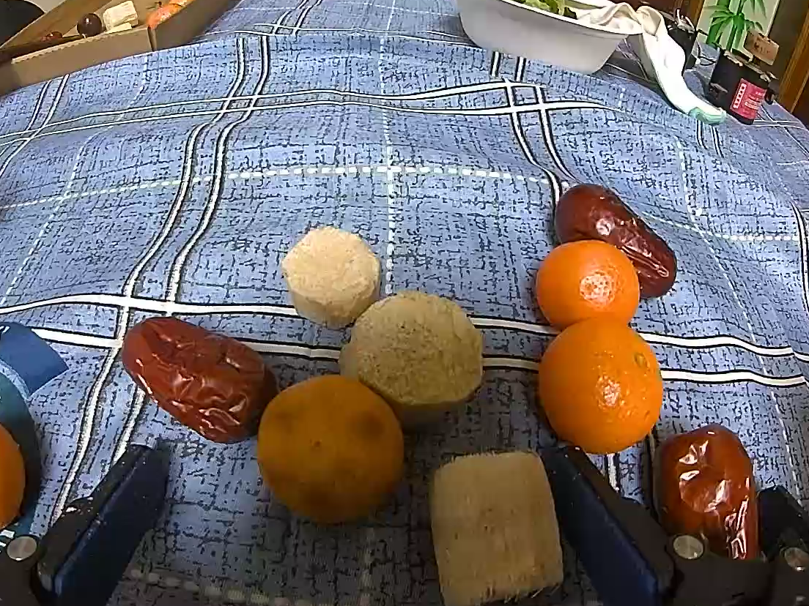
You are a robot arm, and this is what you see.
1. With respect to the orange @ (599, 372), is the wrinkled date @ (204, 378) on the right or the left as seen in the photo?
1) left 2) right
1
2. From the dull orange-brown fruit @ (330, 451) to the wrinkled date @ (204, 378): what is the 3D move in camera-relative left/right, up/down and forward/back?
1) left 3.0 centimeters, up 1.2 centimeters, forward 1.4 centimeters 2) right 3.0 centimeters, up 1.2 centimeters, forward 1.4 centimeters
1
3. For grasp planning: is the width of the dull orange-brown fruit @ (330, 451) less than 1 centimeter?
1) Yes 2) No
2
